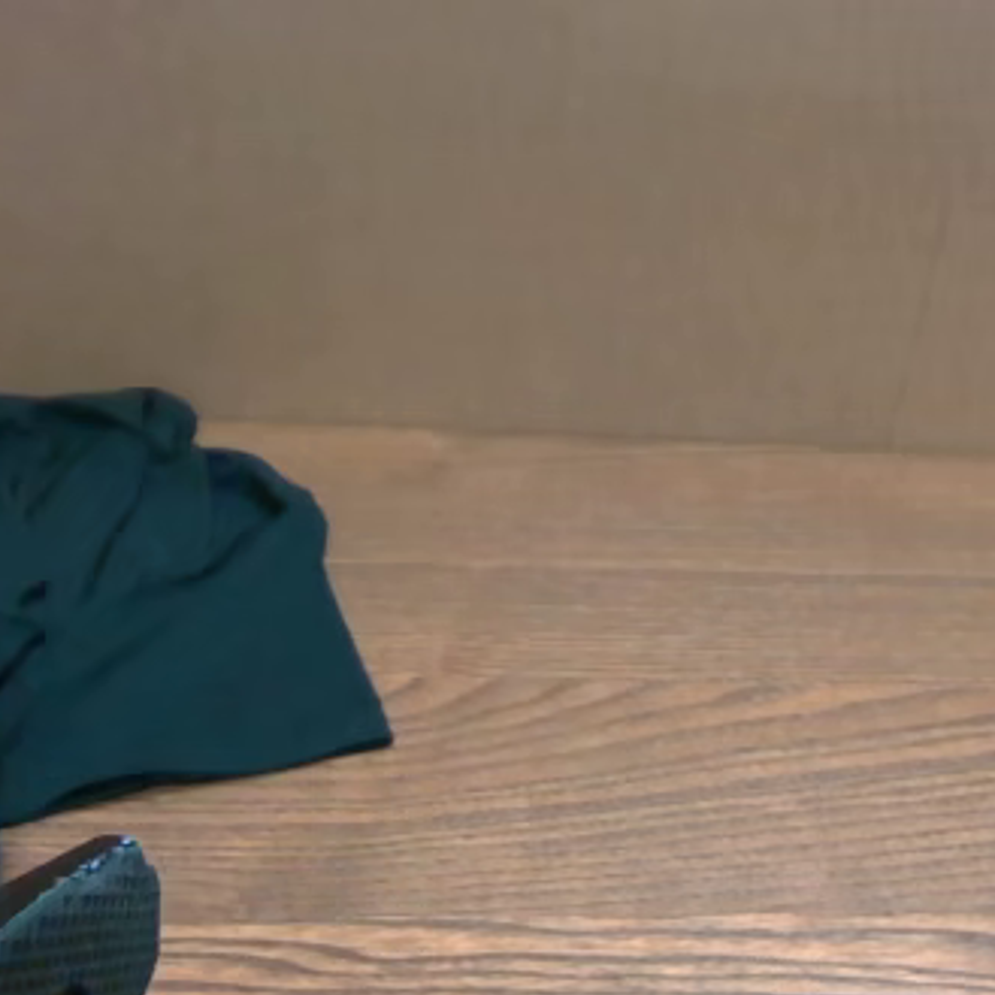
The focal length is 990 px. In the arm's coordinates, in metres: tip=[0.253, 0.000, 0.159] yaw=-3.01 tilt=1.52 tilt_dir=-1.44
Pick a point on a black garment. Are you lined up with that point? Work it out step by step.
Black garment: pixel (4, 624)
Where the gripper would land if lowered vertically: below the picture
Error right in the picture: about -0.230 m
Error up in the picture: about 0.247 m
Picture right, in the arm's axes = (cos(yaw), sin(yaw)) = (cos(-3.01), sin(-3.01)) = (-0.991, -0.131)
Picture up, in the arm's axes = (-sin(yaw), cos(yaw)) = (0.131, -0.991)
Move = error right * picture right + error up * picture up = -0.230 * (-0.991, -0.131) + 0.247 * (0.131, -0.991) = (0.260, -0.215) m
Goal = tip + move = (0.253, 0.000) + (0.260, -0.215) = (0.513, -0.215) m
Distance to move = sqrt(0.260^2 + (-0.215)^2) = 0.337 m
Lined up (within 0.02 m)? 0.337 >= 0.02, so no
